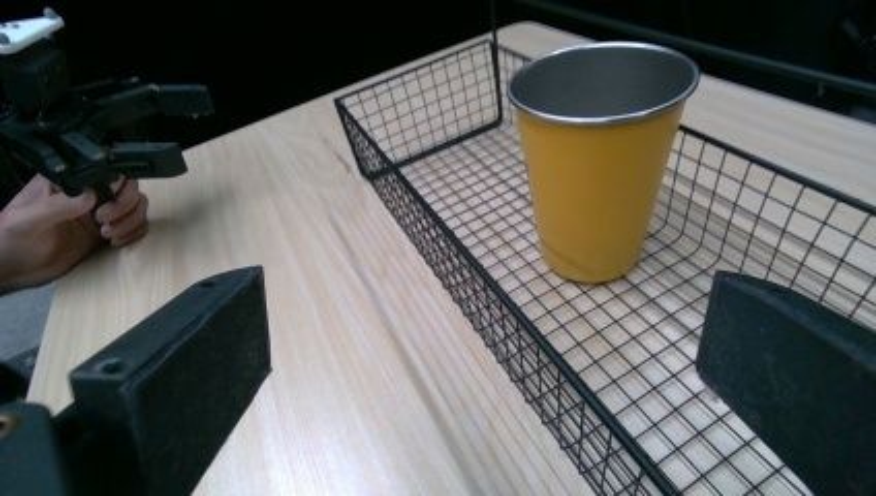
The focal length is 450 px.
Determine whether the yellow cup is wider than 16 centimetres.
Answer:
Nope.
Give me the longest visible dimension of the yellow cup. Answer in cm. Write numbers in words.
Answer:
Twelve centimetres.
